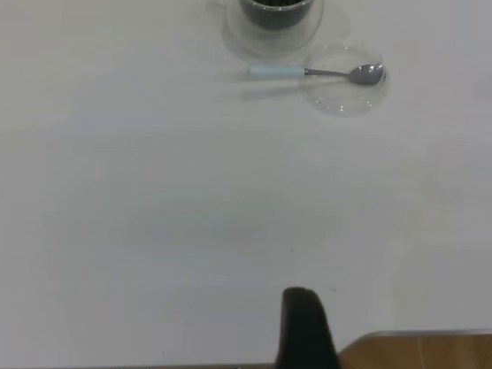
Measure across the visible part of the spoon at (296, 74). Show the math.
Real size ≈ 13.9 cm
Opposite edges: (249, 74), (383, 74)
Apparent size = 383 − 249 = 134 px
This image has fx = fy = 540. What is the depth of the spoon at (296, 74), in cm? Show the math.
Depth = focal length × real size ÷ apparent size = 540 × 13.9 ÷ 134 = 56.0 cm
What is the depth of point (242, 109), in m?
0.56
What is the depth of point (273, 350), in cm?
9.8
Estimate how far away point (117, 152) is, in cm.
53.7
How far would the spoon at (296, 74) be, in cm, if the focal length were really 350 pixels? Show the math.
Depth = focal length × real size ÷ apparent size = 350 × 13.9 ÷ 134 = 36.3 cm
